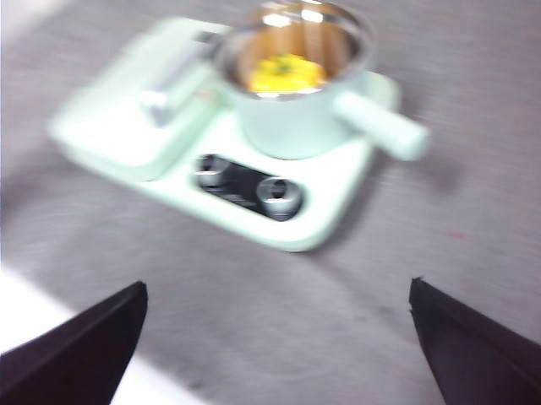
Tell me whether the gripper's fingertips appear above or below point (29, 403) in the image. Above
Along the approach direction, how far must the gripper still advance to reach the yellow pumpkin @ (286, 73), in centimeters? 32.7 cm
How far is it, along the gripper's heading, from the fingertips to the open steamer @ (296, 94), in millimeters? 243 mm
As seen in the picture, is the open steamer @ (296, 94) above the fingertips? Yes
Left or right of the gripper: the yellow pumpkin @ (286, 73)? Right
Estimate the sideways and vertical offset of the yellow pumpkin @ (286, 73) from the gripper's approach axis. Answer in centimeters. Right by 1.0 cm, up by 5.2 cm
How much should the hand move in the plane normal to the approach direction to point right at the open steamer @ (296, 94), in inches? Right by 0.6 in, up by 1.5 in
